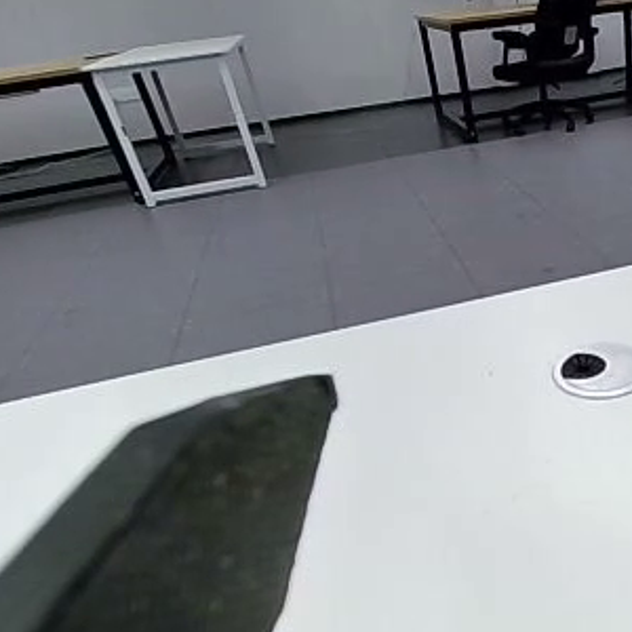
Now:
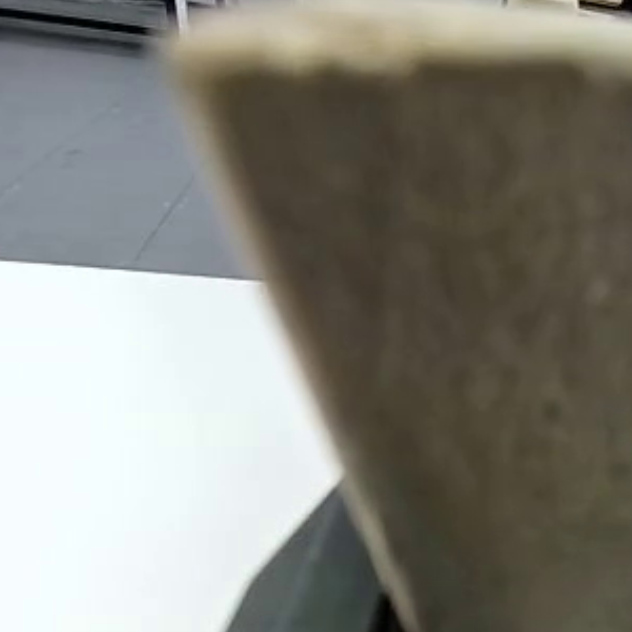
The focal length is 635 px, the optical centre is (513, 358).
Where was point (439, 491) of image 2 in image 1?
moved
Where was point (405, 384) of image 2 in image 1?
moved
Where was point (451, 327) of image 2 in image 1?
moved
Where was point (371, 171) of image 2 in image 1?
moved
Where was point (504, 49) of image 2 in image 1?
moved
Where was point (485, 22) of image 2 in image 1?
moved
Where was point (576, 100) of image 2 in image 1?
moved
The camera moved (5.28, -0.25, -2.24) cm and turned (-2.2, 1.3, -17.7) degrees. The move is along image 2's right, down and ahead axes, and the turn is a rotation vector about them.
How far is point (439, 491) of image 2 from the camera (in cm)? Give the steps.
Match in image 1: it moved, so can't triangulate
Depth by eye ≈ 5.2 cm
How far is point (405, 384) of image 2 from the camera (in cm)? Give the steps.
Match in image 1: it moved, so can't triangulate
Depth by eye ≈ 4.7 cm
